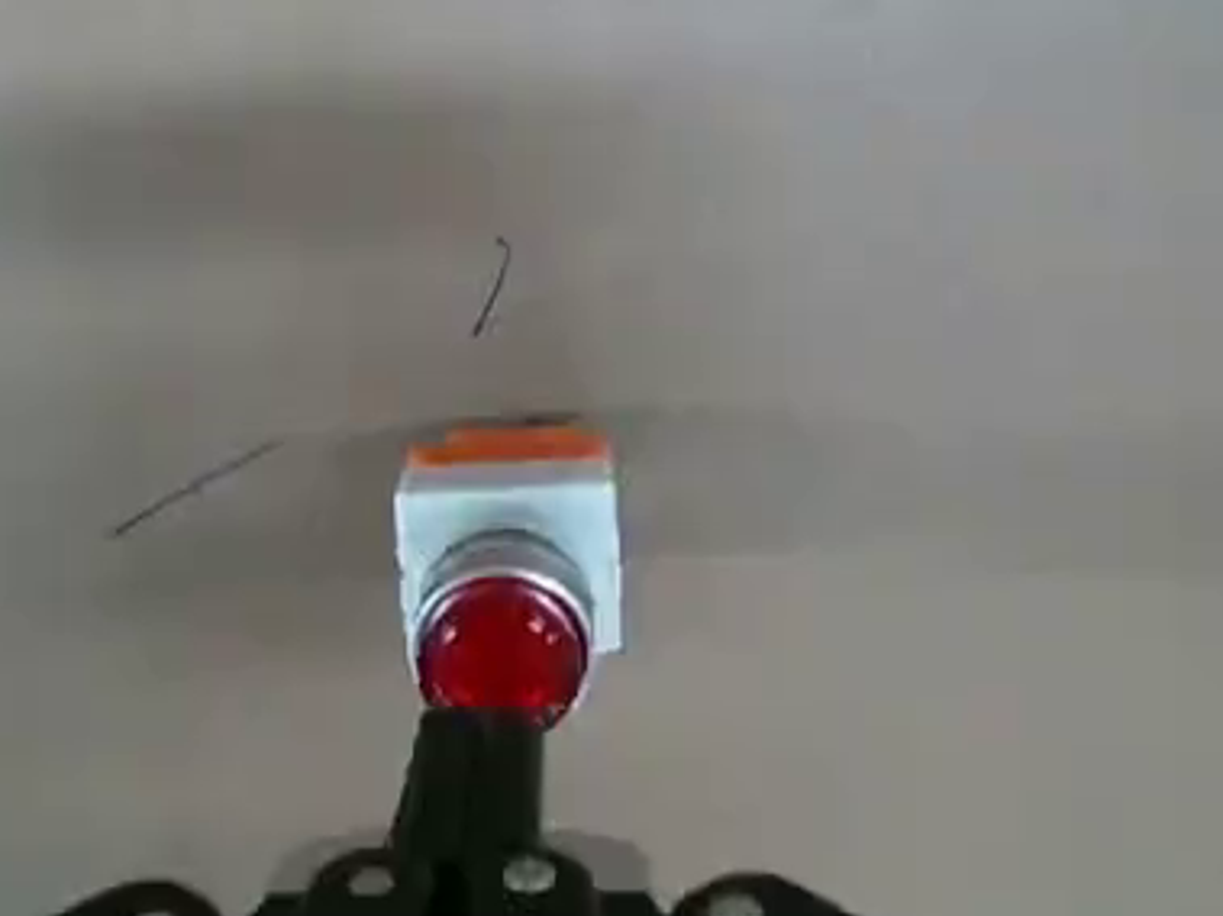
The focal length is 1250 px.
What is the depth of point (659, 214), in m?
0.24
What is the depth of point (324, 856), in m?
0.28
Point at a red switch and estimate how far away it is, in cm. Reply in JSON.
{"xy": [505, 614], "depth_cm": 18.4}
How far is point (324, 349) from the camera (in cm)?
24.8
